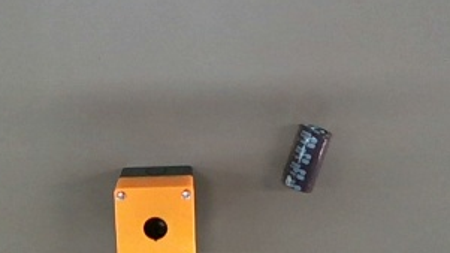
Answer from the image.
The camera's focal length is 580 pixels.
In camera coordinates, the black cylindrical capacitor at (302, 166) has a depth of 21.8 in.
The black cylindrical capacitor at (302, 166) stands 1.0 in high.
